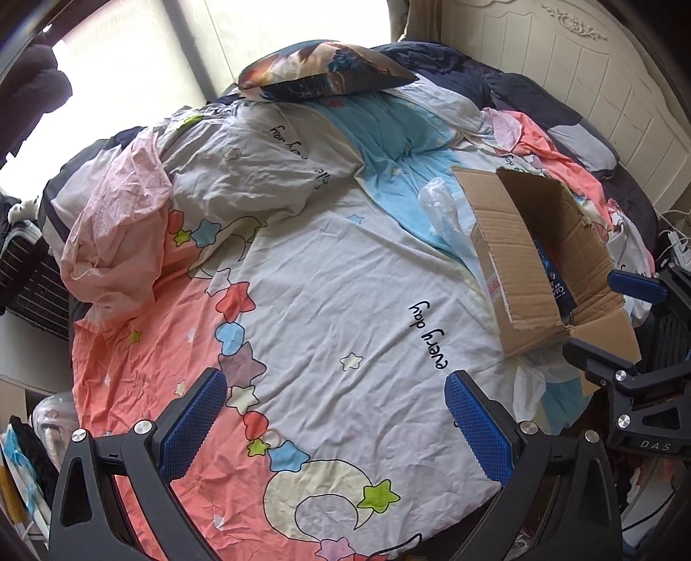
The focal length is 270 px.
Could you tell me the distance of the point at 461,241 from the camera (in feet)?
1.377

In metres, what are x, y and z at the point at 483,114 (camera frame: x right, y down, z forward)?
(0.425, -0.521, 0.543)

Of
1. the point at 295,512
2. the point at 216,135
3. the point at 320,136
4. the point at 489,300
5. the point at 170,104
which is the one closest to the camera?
the point at 295,512

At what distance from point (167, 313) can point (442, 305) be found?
51.0cm

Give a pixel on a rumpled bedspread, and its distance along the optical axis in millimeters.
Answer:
[328, 302], 433 millimeters

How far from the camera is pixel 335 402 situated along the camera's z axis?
36.8cm

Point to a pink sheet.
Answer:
[116,225]

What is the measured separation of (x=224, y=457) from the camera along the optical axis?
1.116 feet

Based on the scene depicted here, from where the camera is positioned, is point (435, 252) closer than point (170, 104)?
Yes

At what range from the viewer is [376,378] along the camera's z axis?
1.229ft

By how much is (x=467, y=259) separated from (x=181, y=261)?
1.778 ft

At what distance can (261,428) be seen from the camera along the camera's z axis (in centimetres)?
36.3

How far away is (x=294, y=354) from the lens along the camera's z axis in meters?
0.407

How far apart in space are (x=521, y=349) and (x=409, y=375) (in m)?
0.174

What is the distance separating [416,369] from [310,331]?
0.573 feet

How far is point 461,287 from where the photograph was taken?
0.412 m

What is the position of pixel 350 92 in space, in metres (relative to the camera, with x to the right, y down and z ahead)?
(0.036, -0.479, 0.492)

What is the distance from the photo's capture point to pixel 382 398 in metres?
0.360

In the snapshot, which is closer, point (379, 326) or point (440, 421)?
point (440, 421)
